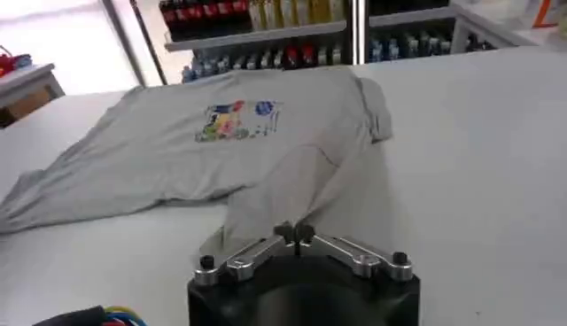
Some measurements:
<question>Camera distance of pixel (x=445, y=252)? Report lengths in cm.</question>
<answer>~27.0 centimetres</answer>
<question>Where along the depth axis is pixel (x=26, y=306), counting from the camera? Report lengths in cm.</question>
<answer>~29.2 centimetres</answer>
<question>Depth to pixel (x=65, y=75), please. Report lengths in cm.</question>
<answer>~237.9 centimetres</answer>
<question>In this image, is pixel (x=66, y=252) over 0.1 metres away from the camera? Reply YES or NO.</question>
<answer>YES</answer>
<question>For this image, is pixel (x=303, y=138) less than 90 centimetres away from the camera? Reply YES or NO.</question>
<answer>YES</answer>
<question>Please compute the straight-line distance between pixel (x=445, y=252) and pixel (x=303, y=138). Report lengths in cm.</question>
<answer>~25.6 centimetres</answer>
